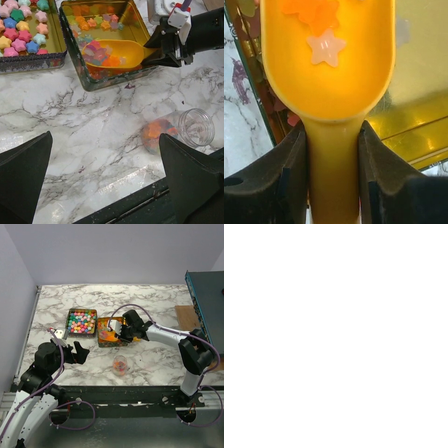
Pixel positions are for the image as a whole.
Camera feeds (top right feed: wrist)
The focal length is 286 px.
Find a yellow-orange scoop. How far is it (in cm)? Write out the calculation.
Position in the image: (331, 89)
Edge pixels: (272, 87), (386, 87)
Span in pixels = 386 - 272 = 114 px
Actual span ≈ 5.0 cm
Distance = focal length * actual span / span in pixels = 286 * 5.0 / 114 = 12.5 cm
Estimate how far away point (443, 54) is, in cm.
19.2
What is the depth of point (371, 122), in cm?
18.8
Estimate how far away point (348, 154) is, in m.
0.121
